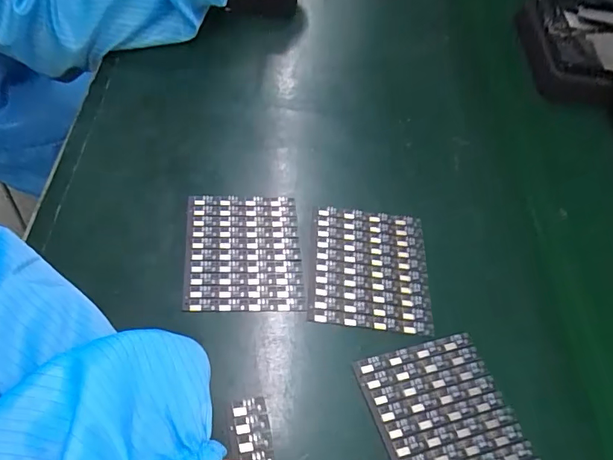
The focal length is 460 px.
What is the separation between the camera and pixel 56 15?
39.4 cm

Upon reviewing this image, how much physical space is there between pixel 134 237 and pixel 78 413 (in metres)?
0.167

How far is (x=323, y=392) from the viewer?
287mm

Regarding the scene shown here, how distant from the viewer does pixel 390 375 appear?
29.9cm

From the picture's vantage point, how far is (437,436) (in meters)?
0.283

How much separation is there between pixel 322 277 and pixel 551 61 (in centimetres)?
39.3

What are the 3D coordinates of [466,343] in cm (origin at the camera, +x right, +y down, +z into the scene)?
(10.4, 7.6, 32.2)

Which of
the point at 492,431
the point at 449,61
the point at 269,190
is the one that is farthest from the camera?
the point at 449,61

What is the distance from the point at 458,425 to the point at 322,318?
10.3cm

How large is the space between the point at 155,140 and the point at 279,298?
186mm

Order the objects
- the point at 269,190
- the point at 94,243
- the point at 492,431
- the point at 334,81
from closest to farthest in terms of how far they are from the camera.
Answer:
the point at 492,431 → the point at 94,243 → the point at 269,190 → the point at 334,81

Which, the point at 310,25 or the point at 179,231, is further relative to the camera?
the point at 310,25

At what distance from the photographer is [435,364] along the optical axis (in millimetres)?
310

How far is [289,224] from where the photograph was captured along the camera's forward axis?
1.176 feet

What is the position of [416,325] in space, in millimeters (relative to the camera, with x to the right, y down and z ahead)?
(72, 65, 325)

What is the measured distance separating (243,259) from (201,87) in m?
0.216

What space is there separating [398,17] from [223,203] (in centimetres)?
35.1

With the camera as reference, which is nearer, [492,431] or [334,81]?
[492,431]

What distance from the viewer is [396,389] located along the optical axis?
295 millimetres

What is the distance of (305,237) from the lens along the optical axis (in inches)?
13.95

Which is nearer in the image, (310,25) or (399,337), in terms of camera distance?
(399,337)

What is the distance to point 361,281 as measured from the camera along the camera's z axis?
1.111 ft

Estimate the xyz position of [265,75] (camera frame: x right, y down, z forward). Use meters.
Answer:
(-0.043, -0.152, 0.465)
